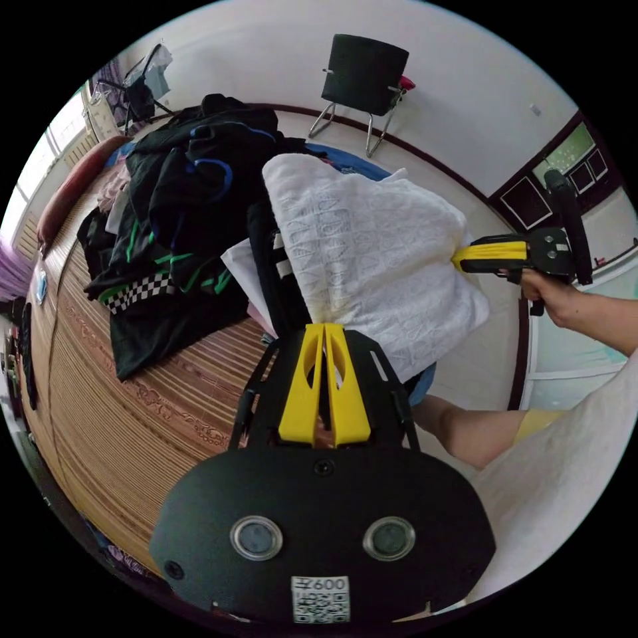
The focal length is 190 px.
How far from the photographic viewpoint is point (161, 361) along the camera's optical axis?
0.947ft

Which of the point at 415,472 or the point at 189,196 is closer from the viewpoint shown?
the point at 415,472

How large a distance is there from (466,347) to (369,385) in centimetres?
173.8

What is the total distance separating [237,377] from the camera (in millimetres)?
311

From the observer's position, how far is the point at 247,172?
0.836ft

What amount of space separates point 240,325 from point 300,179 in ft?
0.87

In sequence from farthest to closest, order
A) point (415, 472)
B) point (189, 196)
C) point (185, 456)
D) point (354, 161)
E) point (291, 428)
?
point (354, 161), point (185, 456), point (189, 196), point (291, 428), point (415, 472)

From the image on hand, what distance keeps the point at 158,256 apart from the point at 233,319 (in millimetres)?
196

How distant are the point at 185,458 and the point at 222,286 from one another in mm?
359

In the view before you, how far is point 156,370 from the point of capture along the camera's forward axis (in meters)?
0.28

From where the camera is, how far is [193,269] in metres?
0.27

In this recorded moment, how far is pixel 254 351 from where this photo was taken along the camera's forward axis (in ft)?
1.07

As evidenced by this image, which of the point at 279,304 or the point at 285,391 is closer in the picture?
the point at 285,391

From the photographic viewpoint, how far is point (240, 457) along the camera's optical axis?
0.153ft

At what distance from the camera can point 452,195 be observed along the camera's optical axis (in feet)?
4.83

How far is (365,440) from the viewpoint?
61 mm

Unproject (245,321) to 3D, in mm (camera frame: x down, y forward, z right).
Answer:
(-6, 339, -144)

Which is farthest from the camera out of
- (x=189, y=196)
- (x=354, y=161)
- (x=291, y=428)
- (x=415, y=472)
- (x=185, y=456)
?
(x=354, y=161)

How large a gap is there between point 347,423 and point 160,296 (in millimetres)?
387

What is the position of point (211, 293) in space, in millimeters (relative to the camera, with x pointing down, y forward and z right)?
(-55, 297, -196)

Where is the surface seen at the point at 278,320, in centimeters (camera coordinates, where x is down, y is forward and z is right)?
(-0.4, 21.4, -5.0)

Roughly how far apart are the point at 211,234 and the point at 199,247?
0.03 m

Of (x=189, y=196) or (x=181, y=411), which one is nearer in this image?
(x=189, y=196)
